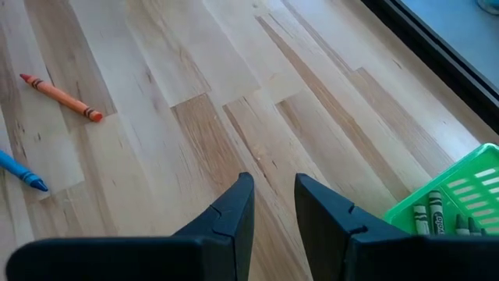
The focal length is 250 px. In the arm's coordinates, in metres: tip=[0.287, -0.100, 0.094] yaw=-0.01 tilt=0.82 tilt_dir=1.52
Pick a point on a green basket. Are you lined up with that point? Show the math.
Green basket: at (466, 183)
Spot straight below the gripper: (260, 221)
Gap right in the picture: about 0.169 m
Gap up in the picture: about 0.029 m
Picture right, in the arm's axes = (cos(yaw), sin(yaw)) = (cos(-0.01), sin(-0.01)) = (1.000, -0.010)
Picture up, in the arm's axes = (-sin(yaw), cos(yaw)) = (0.010, 1.000)
Move = gap right * picture right + gap up * picture up = 0.169 * (1.000, -0.010) + 0.029 * (0.010, 1.000) = (0.169, 0.027) m
Goal = tip + move = (0.287, -0.100) + (0.169, 0.027) = (0.456, -0.073) m
Distance to move = sqrt(0.169^2 + 0.027^2) = 0.171 m
Lined up (within 0.02 m)? 0.171 >= 0.02, so no
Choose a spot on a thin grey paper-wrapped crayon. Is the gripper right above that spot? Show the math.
Thin grey paper-wrapped crayon: at (419, 209)
Spot straight below the gripper: (260, 221)
Gap right in the picture: about 0.135 m
Gap up in the picture: about 0.010 m
Picture right, in the arm's axes = (cos(yaw), sin(yaw)) = (cos(-0.01), sin(-0.01)) = (1.000, -0.010)
Picture up, in the arm's axes = (-sin(yaw), cos(yaw)) = (0.010, 1.000)
Move = gap right * picture right + gap up * picture up = 0.135 * (1.000, -0.010) + 0.010 * (0.010, 1.000) = (0.135, 0.009) m
Goal = tip + move = (0.287, -0.100) + (0.135, 0.009) = (0.422, -0.091) m
Distance to move = sqrt(0.135^2 + 0.009^2) = 0.135 m
Lined up (within 0.02 m)? 0.135 >= 0.02, so no
